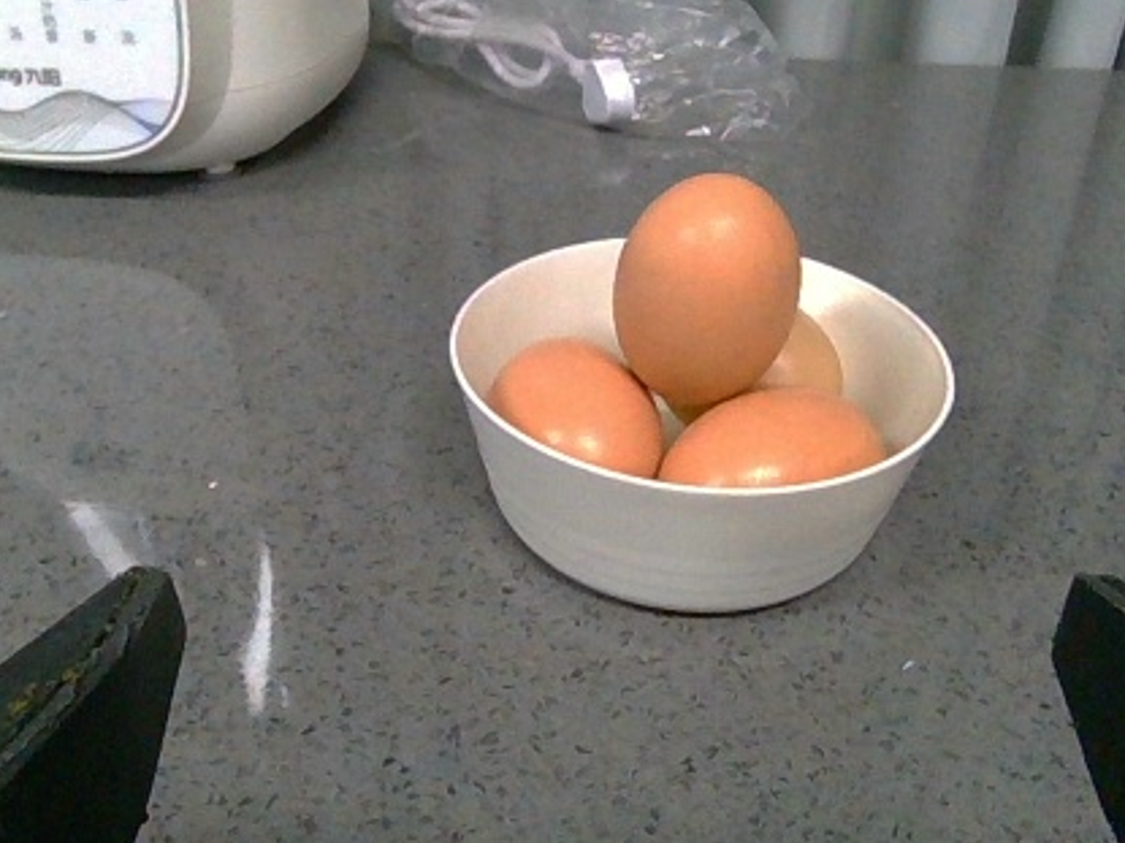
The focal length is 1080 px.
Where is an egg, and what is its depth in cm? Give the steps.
Location: (559, 388)
Opposite edges: (509, 364), (661, 440)
Size in pixels = √((661 − 509)² + (440 − 364)²) = 170 px
Physical size ≈ 4.3 cm
Distance from the camera = focal length × physical size / size in pixels = 1080 × 4.3 / 170 = 27.3 cm
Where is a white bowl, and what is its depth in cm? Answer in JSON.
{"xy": [651, 543], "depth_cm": 22.8}
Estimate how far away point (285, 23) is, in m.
0.446
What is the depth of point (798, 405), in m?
0.245
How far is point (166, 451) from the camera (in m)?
0.303
